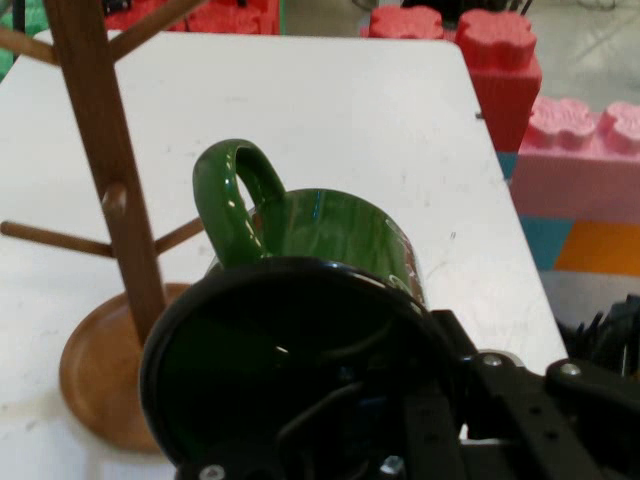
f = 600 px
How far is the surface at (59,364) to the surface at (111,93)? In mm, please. 280 mm
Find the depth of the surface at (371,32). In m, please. 1.010 m
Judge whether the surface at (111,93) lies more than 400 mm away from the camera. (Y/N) N
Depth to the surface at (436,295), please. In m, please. 0.538 m
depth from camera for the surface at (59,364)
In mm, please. 479 mm
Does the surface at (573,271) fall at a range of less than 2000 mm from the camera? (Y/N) Y
